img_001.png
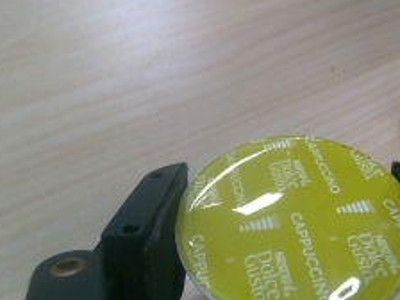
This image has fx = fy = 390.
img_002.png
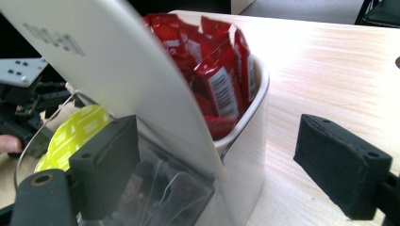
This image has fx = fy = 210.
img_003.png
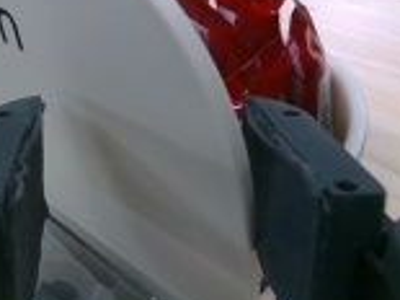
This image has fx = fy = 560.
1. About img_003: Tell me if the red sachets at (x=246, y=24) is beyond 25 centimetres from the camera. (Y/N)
N.
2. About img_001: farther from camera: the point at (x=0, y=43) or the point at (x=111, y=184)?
The point at (x=0, y=43).
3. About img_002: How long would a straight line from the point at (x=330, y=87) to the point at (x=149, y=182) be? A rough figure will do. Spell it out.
Twenty-six centimetres.
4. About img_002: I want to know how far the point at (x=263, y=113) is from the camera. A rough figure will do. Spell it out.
Twelve centimetres.
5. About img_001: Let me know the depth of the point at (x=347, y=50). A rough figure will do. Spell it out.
Twenty-three centimetres.
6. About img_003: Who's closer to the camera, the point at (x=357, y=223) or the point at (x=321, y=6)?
The point at (x=357, y=223).
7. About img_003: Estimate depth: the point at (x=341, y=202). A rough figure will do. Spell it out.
Seven centimetres.
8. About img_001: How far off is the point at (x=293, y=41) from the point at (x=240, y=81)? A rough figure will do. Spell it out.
Five centimetres.
